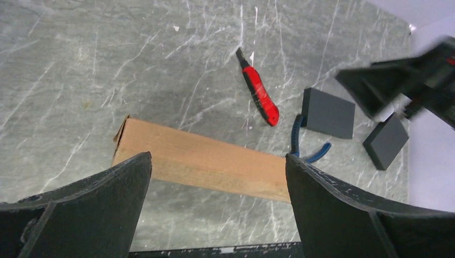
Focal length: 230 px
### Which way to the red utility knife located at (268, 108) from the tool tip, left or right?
right

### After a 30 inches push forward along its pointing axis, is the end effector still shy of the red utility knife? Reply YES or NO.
NO

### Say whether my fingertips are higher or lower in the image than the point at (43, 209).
higher

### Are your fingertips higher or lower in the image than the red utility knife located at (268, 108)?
lower

